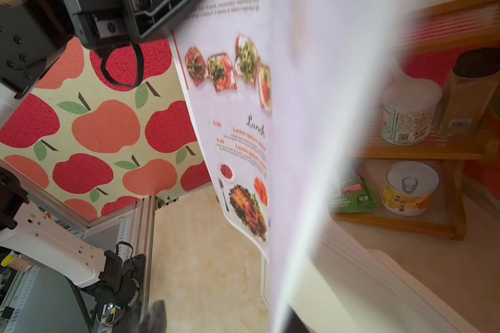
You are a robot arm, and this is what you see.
the white-lidded jar at column 410, row 100 distance (gripper tips): 40.5 centimetres
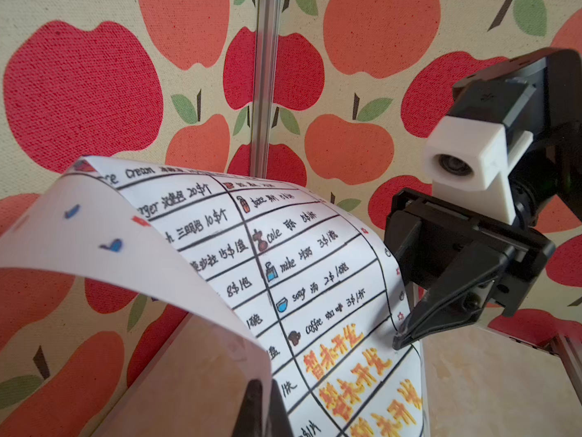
the hand-drawn menu distance (gripper tips): 7.1 centimetres
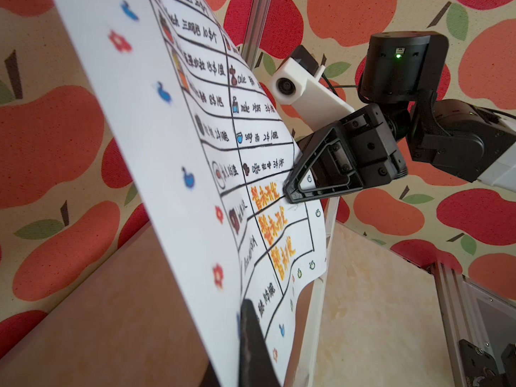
the hand-drawn menu distance (gripper tips): 5.4 centimetres
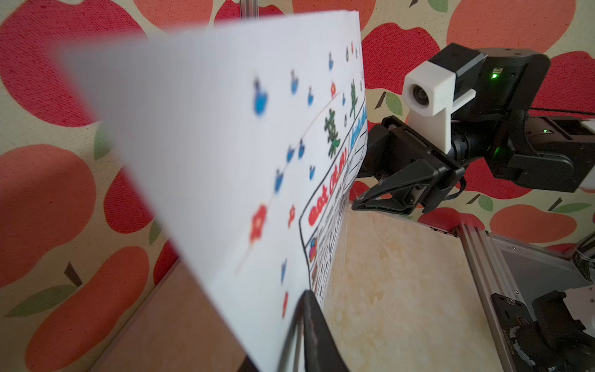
the sheet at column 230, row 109 distance (gripper tips): 8.4 centimetres
